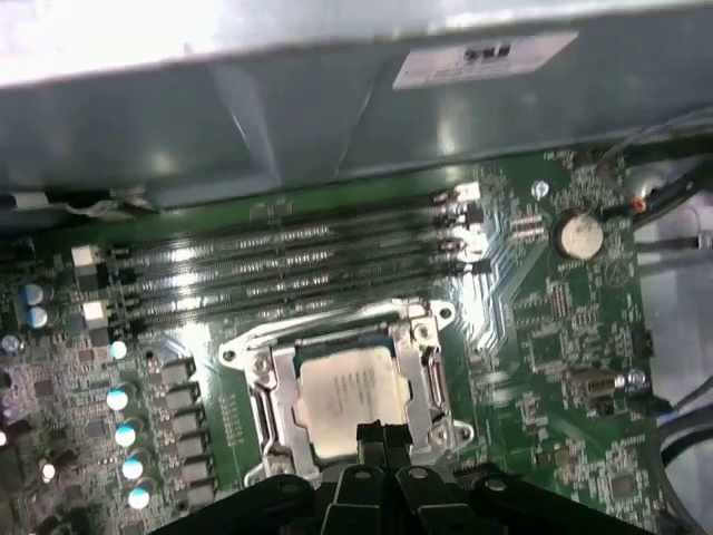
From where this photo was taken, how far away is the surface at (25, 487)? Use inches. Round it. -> Somewhere near 7 inches.
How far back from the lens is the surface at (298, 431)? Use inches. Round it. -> I'd say 7 inches.
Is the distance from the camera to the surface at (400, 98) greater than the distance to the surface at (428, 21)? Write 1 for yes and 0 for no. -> 1
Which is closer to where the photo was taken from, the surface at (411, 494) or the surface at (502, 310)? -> Pretty sure it's the surface at (411, 494).
